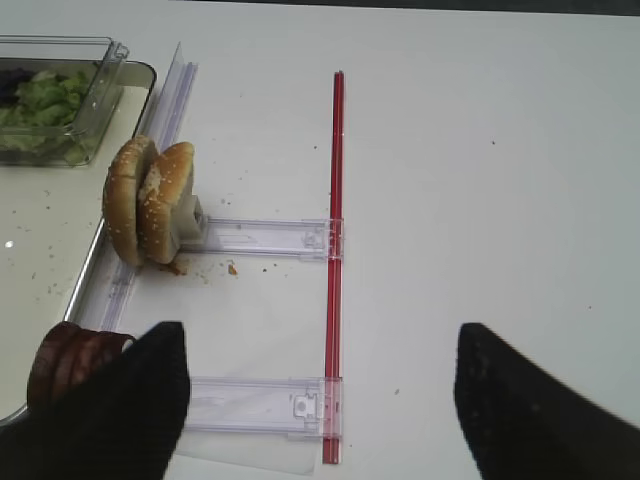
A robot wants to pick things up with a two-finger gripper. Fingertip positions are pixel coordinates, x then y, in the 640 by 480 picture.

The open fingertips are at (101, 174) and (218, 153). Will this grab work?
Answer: Yes

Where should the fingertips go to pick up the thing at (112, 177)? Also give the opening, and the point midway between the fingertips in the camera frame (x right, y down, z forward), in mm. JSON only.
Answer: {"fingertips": [[96, 192], [207, 193]], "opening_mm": 78, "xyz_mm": [-122, -23, 350]}

